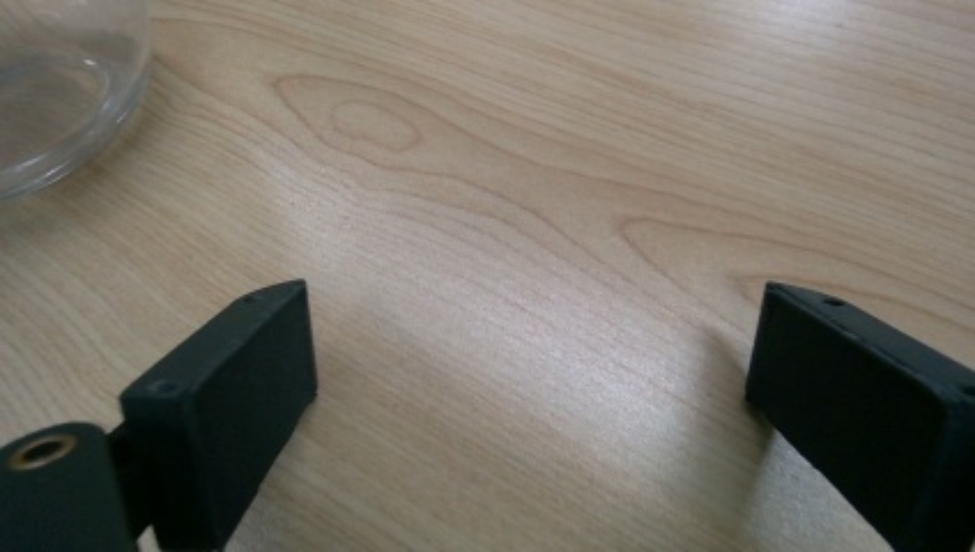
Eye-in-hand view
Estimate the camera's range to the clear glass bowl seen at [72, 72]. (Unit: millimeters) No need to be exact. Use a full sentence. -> The clear glass bowl seen at [72, 72] appears at a camera distance of 134 mm.
